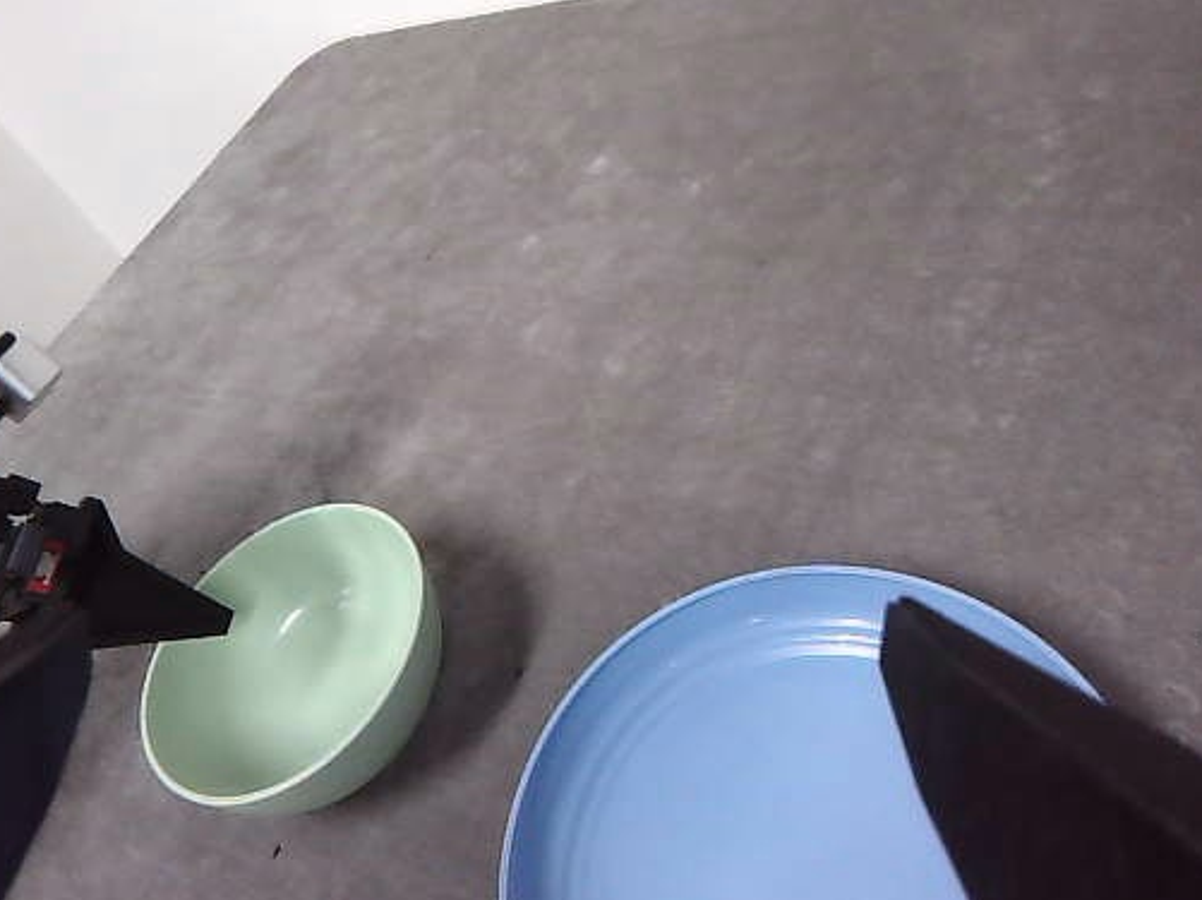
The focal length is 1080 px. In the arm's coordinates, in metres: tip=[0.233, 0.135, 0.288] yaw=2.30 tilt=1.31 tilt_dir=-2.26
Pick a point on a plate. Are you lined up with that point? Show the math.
Plate: pixel (778, 798)
Going straight down, the gripper lands: below the picture
Error right in the picture ≈ -0.027 m
Error up in the picture ≈ 0.121 m
Picture right, in the arm's axes = (cos(yaw), sin(yaw)) = (cos(2.30), sin(2.30)) = (-0.666, 0.746)
Picture up, in the arm's axes = (-sin(yaw), cos(yaw)) = (-0.746, -0.666)
Move = error right * picture right + error up * picture up = -0.027 * (-0.666, 0.746) + 0.121 * (-0.746, -0.666) = (-0.072, -0.101) m
Goal = tip + move = (0.233, 0.135) + (-0.072, -0.101) = (0.161, 0.034) m
Length of the move = sqrt((-0.072)^2 + (-0.101)^2) = 0.124 m
Lined up (within 0.02 m)? 0.124 >= 0.02, so no
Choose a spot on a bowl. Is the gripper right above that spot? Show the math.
Bowl: pixel (301, 654)
Going straight down, the gripper lands: below the picture
Error right in the picture ≈ -0.230 m
Error up in the picture ≈ 0.239 m
Picture right, in the arm's axes = (cos(yaw), sin(yaw)) = (cos(2.30), sin(2.30)) = (-0.666, 0.746)
Picture up, in the arm's axes = (-sin(yaw), cos(yaw)) = (-0.746, -0.666)
Move = error right * picture right + error up * picture up = -0.230 * (-0.666, 0.746) + 0.239 * (-0.746, -0.666) = (-0.025, -0.331) m
Goal = tip + move = (0.233, 0.135) + (-0.025, -0.331) = (0.208, -0.196) m
Length of the move = sqrt((-0.025)^2 + (-0.331)^2) = 0.332 m
Lined up (within 0.02 m)? 0.332 >= 0.02, so no
